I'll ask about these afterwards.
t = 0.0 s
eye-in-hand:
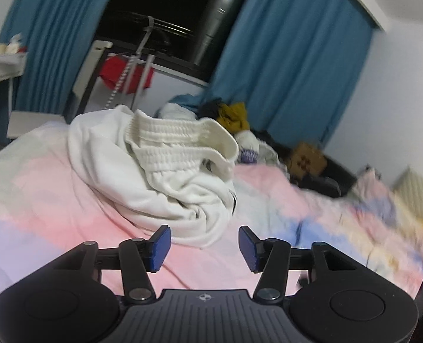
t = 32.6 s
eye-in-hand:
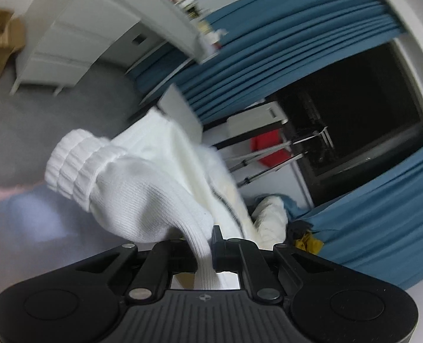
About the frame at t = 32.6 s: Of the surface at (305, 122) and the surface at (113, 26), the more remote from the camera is the surface at (305, 122).
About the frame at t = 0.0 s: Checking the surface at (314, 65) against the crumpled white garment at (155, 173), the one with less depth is the crumpled white garment at (155, 173).
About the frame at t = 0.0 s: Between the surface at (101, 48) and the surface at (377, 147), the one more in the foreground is the surface at (101, 48).
